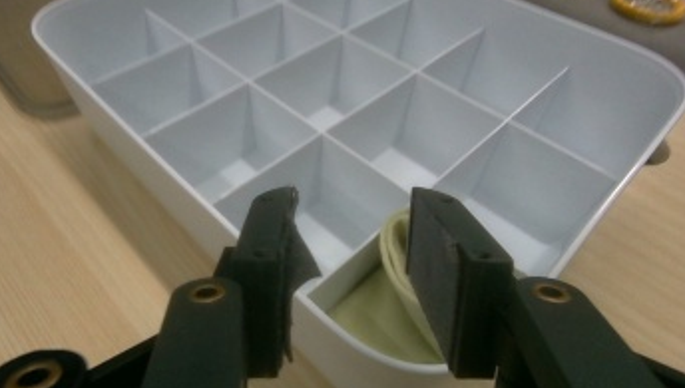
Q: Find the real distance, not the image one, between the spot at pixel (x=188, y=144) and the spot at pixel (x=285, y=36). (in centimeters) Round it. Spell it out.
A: Thirteen centimetres
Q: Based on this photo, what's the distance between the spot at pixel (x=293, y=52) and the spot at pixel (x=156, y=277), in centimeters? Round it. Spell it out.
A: Nineteen centimetres
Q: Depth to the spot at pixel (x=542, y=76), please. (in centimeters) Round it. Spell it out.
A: Twenty-eight centimetres
